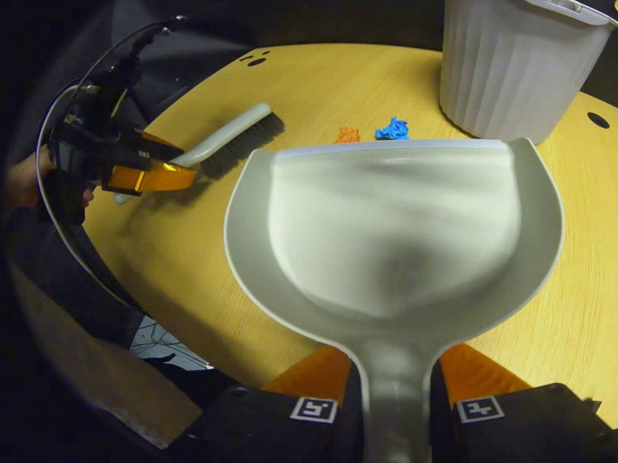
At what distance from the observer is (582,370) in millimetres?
117

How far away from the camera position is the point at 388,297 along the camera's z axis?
15.2 centimetres

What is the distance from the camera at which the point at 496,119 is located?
242mm

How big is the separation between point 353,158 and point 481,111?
224 mm

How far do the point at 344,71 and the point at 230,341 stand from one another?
0.568 meters

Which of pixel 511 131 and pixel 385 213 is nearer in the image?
pixel 385 213

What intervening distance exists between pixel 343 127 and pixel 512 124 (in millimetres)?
230

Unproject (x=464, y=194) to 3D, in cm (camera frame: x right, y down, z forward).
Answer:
(10.1, -2.8, 15.0)

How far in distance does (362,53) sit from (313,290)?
632mm

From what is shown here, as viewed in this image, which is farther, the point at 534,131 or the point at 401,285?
the point at 534,131

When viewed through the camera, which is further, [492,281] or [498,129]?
[498,129]

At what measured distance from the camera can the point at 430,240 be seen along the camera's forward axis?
154 mm

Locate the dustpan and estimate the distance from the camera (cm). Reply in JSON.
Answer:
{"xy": [394, 237], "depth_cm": 16.3}

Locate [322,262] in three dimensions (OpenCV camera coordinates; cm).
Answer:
(0.8, 2.3, 17.5)

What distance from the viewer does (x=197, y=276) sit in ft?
1.003

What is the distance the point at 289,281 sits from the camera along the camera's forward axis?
0.570 ft

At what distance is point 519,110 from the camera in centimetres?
20.8

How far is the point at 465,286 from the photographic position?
13.5cm
